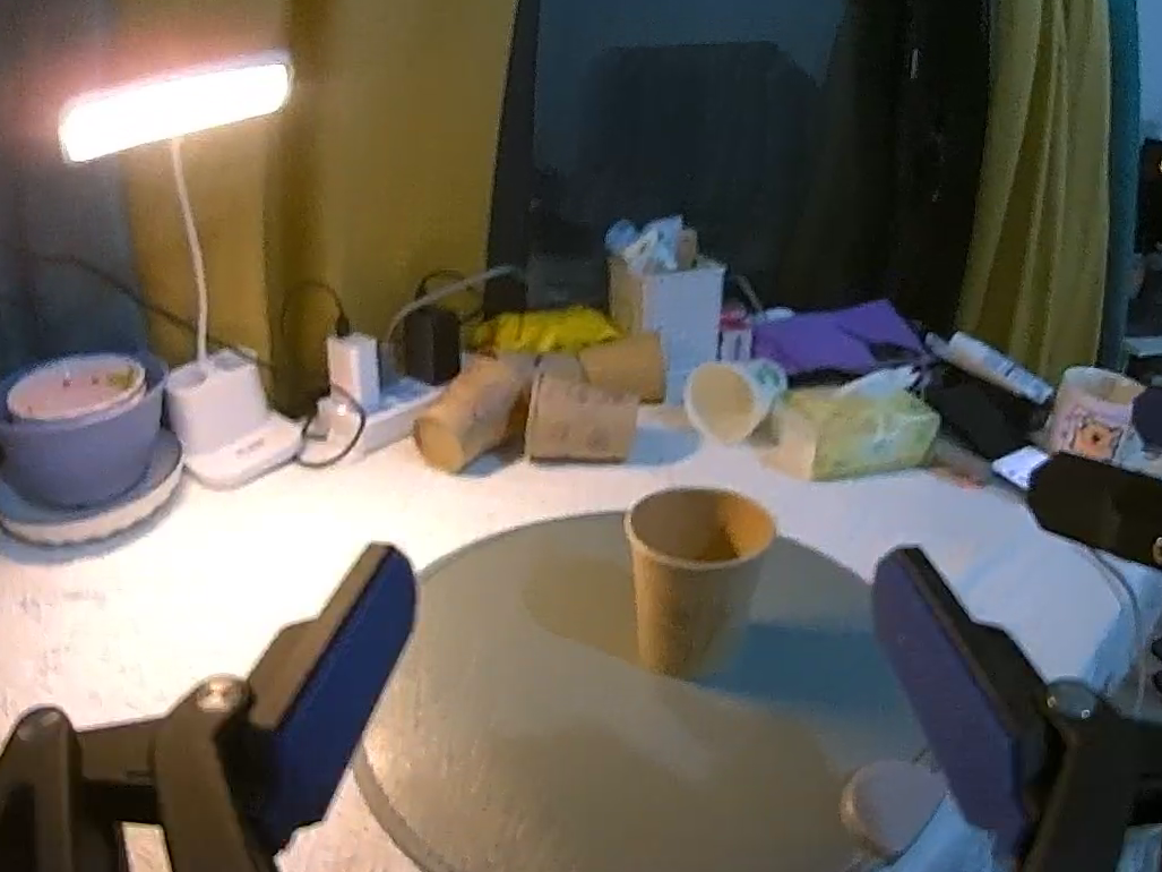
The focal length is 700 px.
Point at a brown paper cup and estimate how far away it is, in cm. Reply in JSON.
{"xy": [576, 422], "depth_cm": 53.2}
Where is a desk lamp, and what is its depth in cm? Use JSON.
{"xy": [224, 422], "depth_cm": 49.4}
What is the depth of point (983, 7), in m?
1.05
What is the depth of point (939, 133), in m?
1.13
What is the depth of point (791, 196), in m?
1.19
